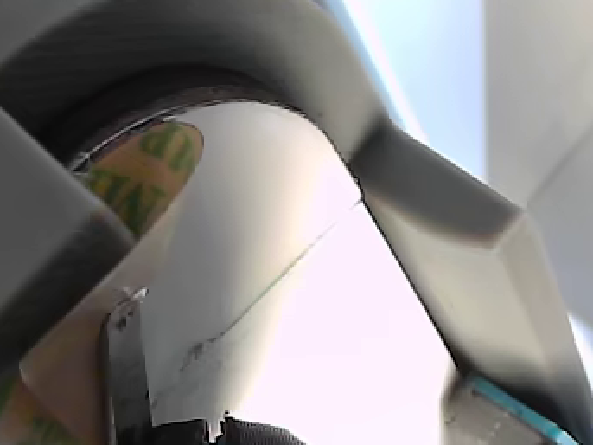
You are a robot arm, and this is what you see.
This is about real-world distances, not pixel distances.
Distance between point (581, 144) and point (49, 307) please -> 297 mm
Distance between point (253, 66) and point (232, 201) please -> 14 mm
Distance between point (522, 56) and point (388, 322) please -> 190 mm
How far off is point (522, 56) from whoever took this picture? -> 324 mm
Say how much deeper point (253, 66) sits than point (61, 302). -> 33 mm
